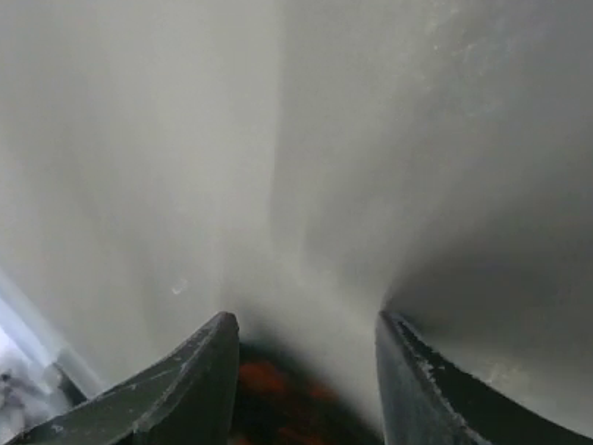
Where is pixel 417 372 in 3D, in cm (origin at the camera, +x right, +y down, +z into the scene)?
(2.1, 2.6, 9.9)

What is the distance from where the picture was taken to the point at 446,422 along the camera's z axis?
0.078 m

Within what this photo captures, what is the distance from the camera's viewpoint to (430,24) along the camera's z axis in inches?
3.86

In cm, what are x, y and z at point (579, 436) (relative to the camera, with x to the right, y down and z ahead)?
(3.7, 2.8, 7.1)

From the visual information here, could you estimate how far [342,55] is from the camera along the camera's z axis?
115 mm

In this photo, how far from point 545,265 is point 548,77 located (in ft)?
0.117

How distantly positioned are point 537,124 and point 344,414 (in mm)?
125

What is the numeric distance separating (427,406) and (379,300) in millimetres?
61

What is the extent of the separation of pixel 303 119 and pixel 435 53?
0.132ft

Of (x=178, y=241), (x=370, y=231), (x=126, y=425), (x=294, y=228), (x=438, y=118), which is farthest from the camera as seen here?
(x=178, y=241)

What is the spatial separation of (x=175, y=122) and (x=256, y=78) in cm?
4.5

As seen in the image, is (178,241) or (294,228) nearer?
(294,228)

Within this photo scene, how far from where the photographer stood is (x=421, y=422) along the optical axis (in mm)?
88

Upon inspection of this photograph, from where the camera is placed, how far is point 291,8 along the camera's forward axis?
119 mm

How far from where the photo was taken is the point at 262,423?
0.191m

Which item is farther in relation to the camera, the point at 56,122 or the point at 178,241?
the point at 56,122

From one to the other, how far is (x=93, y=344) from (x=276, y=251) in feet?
0.891

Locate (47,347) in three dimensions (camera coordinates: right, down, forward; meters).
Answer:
(-0.225, 0.114, 0.525)

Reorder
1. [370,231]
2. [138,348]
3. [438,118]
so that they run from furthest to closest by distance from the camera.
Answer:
[138,348], [370,231], [438,118]

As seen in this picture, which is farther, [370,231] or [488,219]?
[370,231]

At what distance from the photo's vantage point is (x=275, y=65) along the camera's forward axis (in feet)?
0.429

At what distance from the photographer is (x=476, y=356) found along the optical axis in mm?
130

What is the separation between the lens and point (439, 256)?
12.3cm
